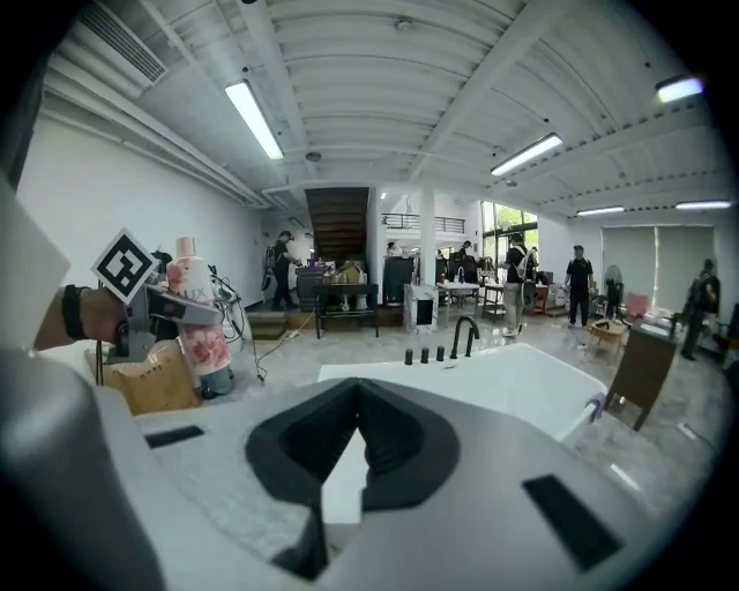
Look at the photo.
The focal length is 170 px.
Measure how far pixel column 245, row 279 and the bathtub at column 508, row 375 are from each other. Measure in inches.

160.8 in

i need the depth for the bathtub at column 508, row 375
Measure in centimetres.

83.3 cm

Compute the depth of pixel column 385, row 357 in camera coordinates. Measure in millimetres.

2122 mm

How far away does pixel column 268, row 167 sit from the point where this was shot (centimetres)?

226.0 cm

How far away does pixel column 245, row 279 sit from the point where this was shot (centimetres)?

313.2 cm

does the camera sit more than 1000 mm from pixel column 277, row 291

Yes

